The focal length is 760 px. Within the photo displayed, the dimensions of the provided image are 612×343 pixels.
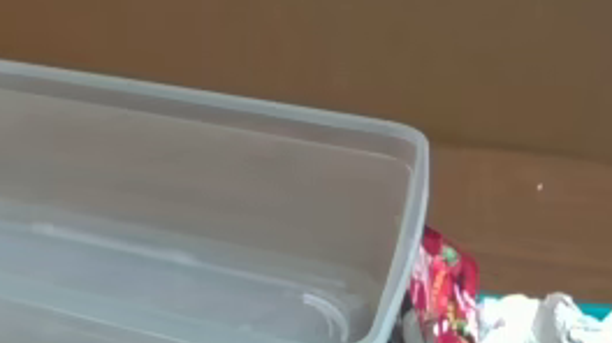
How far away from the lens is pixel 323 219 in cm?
44.2

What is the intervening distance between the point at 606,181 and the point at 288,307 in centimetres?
29.2

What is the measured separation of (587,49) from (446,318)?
0.327 meters

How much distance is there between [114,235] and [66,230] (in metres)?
0.032

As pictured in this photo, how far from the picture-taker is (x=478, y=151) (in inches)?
23.97

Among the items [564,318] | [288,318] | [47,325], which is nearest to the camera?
[47,325]

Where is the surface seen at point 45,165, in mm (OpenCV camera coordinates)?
(-162, -4, 451)

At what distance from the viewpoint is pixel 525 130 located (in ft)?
2.047

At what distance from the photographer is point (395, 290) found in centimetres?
28.3

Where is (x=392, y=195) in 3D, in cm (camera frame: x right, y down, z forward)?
(4.4, 1.3, 40.8)

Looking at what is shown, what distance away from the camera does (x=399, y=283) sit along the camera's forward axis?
0.941ft

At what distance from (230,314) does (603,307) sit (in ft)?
0.676

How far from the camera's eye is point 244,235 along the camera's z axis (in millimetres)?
452

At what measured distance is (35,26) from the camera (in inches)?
24.74

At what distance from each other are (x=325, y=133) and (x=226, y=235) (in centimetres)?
9.2

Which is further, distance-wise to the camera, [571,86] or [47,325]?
[571,86]

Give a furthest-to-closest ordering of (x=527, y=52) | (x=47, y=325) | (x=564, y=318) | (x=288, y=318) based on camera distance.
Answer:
(x=527, y=52) > (x=288, y=318) > (x=564, y=318) > (x=47, y=325)

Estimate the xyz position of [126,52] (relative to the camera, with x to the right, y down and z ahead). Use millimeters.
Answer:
(-153, -101, 630)

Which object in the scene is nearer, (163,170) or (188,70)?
(163,170)

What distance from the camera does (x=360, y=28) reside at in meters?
0.603

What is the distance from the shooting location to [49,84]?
0.420m

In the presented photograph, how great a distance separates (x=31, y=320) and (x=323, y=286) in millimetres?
195

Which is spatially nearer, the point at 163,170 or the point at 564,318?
the point at 564,318
